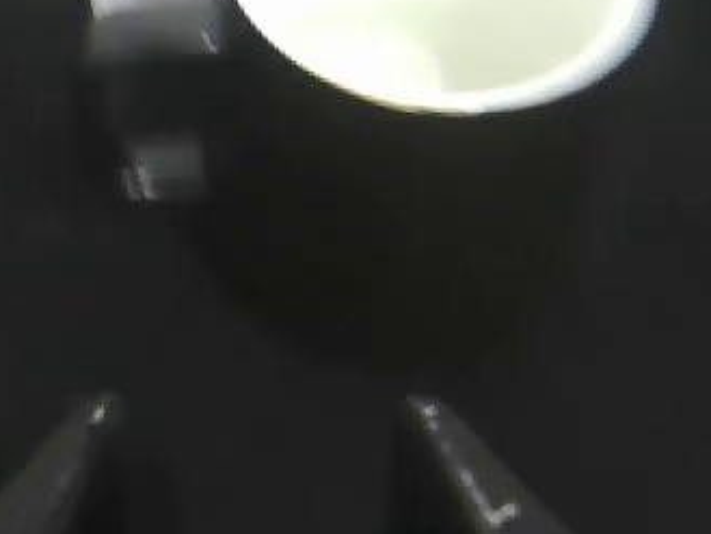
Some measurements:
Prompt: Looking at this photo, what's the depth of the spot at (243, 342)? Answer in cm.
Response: 24.9

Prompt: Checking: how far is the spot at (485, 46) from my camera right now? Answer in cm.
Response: 24.9

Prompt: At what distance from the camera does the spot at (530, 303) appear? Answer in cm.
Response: 26.4

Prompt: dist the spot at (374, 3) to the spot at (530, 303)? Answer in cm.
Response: 8.2

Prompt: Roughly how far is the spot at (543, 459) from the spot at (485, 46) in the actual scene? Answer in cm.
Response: 9.4

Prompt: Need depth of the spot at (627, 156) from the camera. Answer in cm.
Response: 29.2

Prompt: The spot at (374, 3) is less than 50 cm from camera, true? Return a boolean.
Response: True

